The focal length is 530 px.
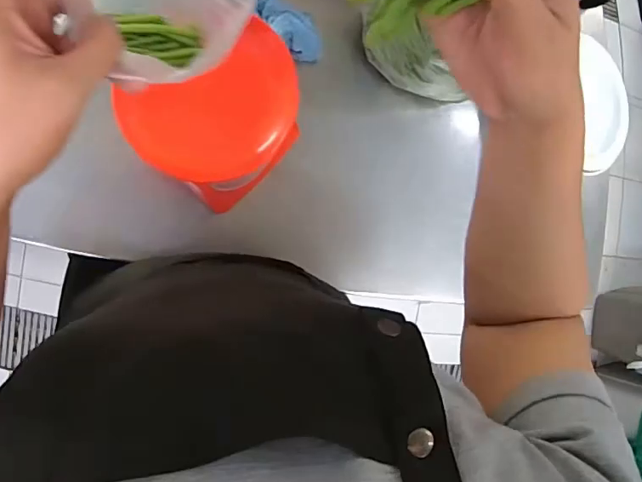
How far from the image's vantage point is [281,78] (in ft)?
1.515

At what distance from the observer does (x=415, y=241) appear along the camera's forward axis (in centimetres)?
71.1

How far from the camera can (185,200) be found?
632 mm

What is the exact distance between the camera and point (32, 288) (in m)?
1.335

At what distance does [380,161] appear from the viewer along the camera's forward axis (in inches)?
27.01

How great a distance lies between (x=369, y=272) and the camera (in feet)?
2.358

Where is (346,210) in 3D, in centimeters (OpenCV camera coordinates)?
(3.4, -3.9, 70.1)

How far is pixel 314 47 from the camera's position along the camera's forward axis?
23.64 inches

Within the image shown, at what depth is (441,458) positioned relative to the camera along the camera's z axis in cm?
23.8

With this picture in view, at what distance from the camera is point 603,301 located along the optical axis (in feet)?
6.337
